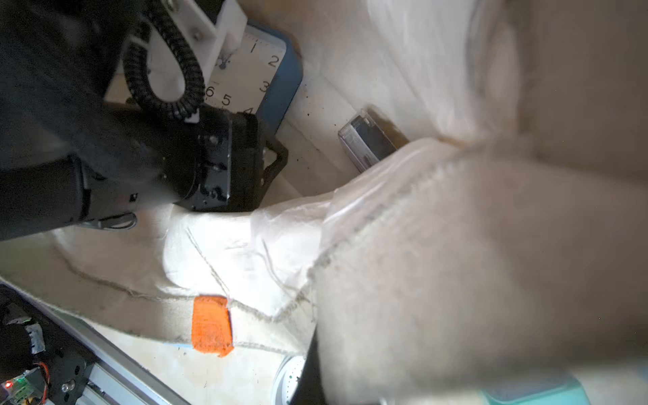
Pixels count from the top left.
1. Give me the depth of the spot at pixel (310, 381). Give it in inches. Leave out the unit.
2.5
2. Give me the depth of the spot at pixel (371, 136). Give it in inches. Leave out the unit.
8.5
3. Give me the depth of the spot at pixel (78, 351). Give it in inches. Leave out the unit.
11.4
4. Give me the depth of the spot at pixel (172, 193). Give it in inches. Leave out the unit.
5.5
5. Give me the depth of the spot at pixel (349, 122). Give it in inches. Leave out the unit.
9.2
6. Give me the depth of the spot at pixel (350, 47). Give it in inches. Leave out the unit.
9.7
